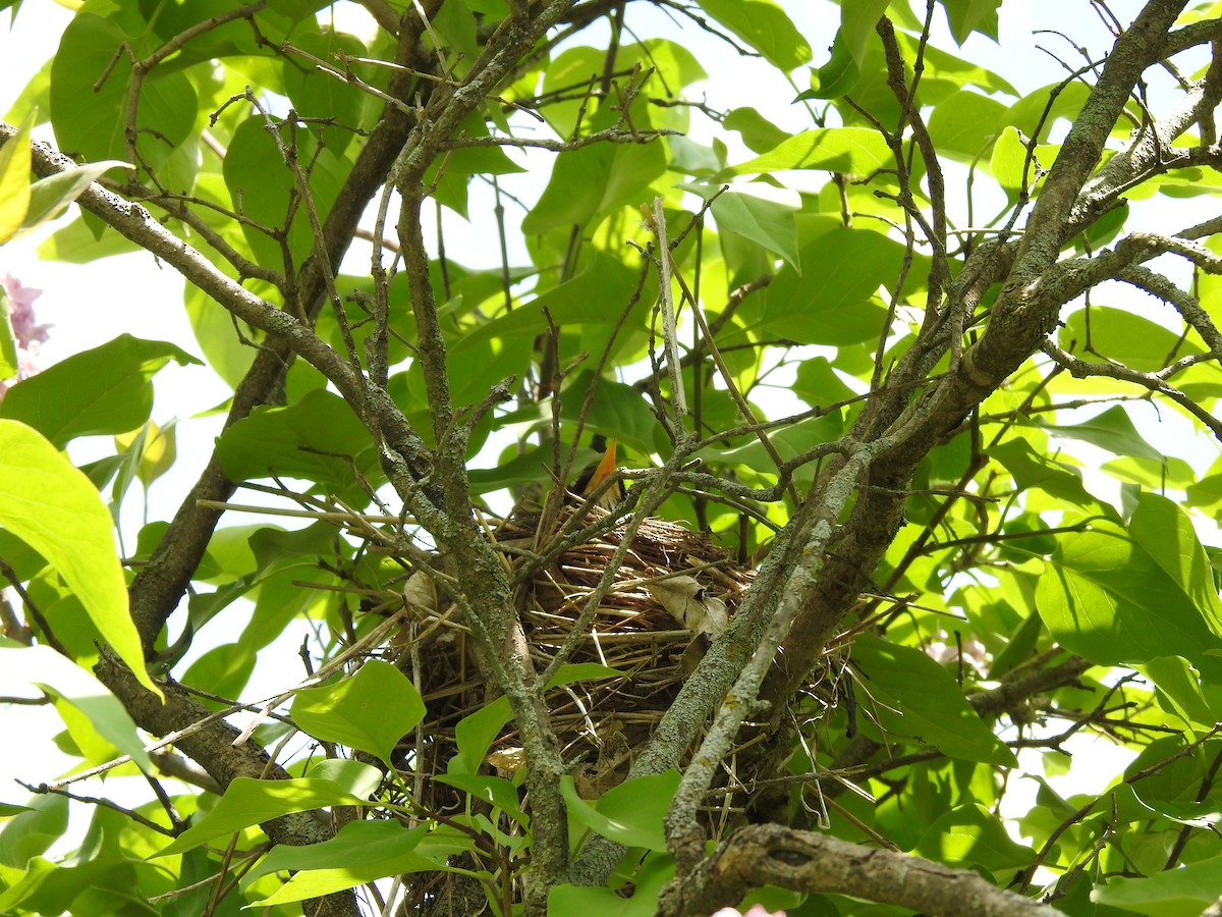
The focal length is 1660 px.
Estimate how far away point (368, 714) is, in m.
0.620
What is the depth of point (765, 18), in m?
0.884
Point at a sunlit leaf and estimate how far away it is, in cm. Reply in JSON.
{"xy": [362, 709], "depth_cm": 61.8}
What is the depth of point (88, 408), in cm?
82.9
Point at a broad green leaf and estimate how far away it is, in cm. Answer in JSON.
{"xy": [261, 808], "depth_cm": 59.3}
